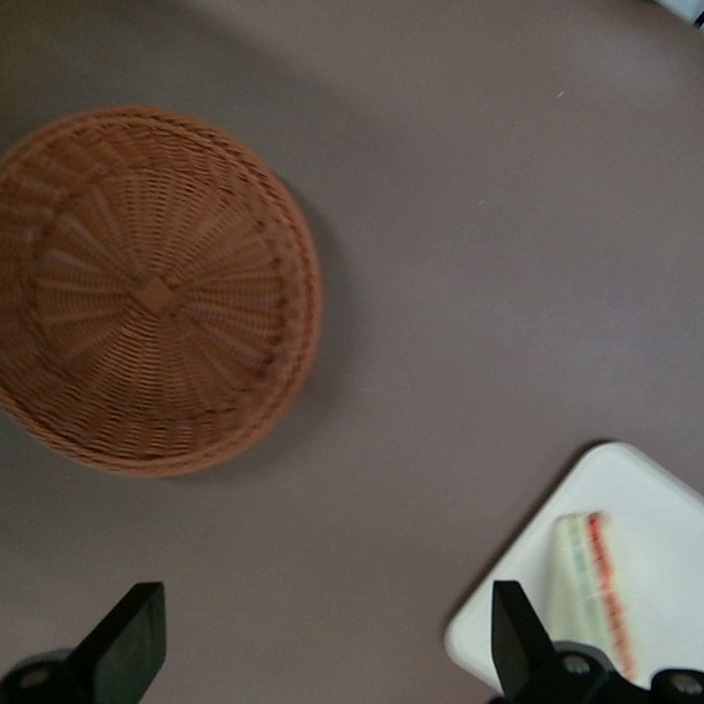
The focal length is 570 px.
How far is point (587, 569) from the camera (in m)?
0.539
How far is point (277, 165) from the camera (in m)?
0.488
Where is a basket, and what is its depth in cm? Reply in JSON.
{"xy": [137, 279], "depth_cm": 48.8}
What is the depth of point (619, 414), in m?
0.524
